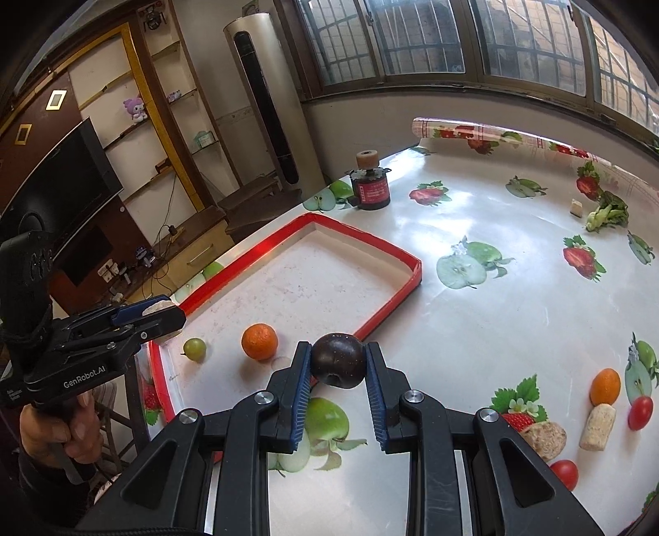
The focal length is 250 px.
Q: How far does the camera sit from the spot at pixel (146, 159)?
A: 135 centimeters
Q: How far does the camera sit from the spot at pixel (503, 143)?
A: 40 centimeters
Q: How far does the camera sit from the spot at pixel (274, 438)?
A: 7 centimeters
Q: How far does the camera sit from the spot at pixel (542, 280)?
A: 22 centimeters
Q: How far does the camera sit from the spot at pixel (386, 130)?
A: 143 centimeters
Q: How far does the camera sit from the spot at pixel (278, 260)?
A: 35 centimeters
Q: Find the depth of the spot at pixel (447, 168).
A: 44 centimeters
